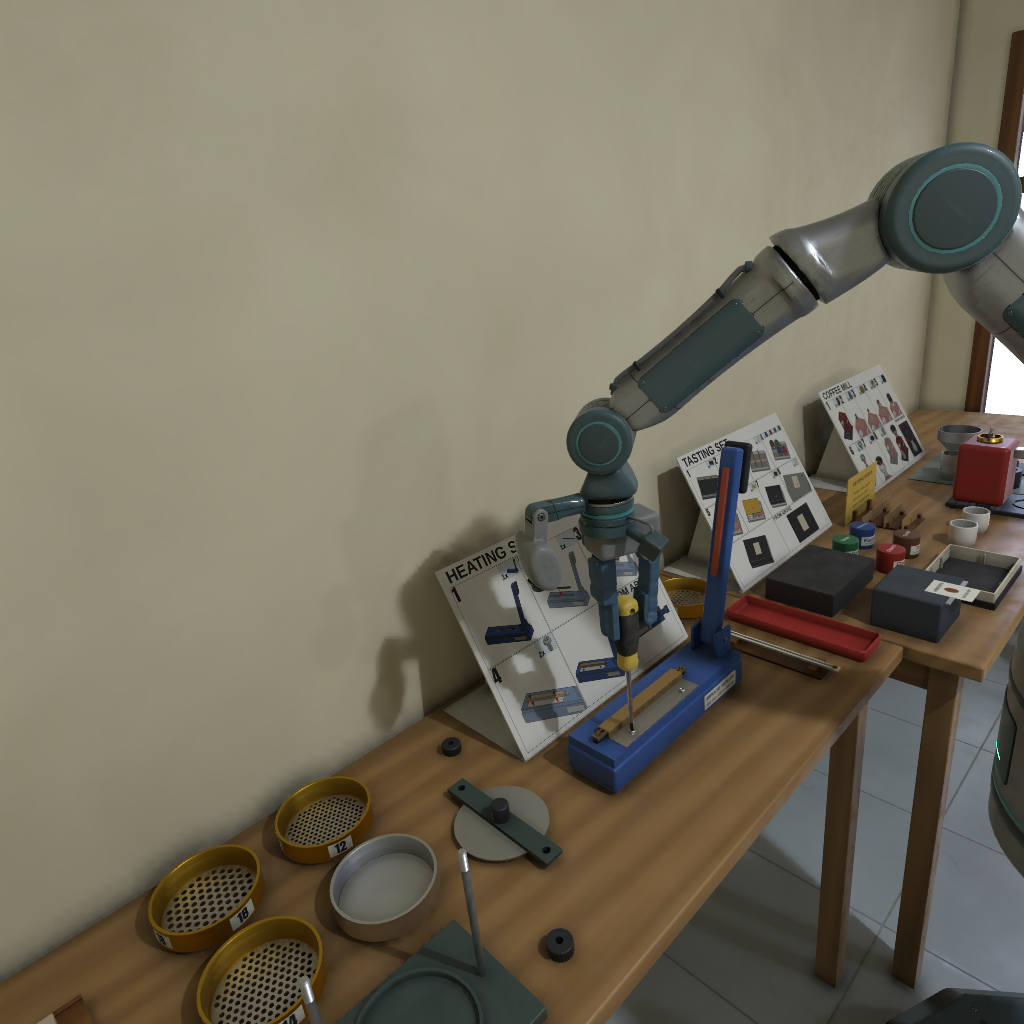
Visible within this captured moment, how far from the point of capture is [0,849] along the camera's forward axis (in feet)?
2.411

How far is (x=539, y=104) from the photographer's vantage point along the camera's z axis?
1054 millimetres

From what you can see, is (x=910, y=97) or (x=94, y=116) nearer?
(x=94, y=116)

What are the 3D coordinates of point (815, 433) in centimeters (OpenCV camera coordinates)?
(87.2, -22.6, 197.5)

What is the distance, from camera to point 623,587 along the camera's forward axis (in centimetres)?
119.8

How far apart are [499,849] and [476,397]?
0.638 meters

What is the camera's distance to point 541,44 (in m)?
1.035

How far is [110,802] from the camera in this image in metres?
0.805

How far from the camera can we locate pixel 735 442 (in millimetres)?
1045

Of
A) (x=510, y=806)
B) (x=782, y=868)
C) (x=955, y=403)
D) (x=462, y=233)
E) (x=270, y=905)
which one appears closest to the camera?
(x=270, y=905)

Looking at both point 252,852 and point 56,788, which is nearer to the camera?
point 56,788

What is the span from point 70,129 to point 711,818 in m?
1.031

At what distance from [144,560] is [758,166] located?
4.768 feet

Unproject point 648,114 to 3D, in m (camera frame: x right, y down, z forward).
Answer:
(0.244, -0.711, 1.230)

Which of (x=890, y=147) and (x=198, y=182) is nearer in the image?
(x=198, y=182)

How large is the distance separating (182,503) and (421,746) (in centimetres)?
50.7

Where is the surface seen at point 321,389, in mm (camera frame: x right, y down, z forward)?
(-247, -159, 892)

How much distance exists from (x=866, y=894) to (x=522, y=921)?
1269 mm

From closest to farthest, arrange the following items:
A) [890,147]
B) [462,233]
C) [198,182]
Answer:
1. [198,182]
2. [462,233]
3. [890,147]

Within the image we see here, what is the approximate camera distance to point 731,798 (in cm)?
88.8

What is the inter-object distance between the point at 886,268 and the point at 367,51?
72.42 inches

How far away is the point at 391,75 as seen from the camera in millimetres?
879

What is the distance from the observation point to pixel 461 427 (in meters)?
1.066
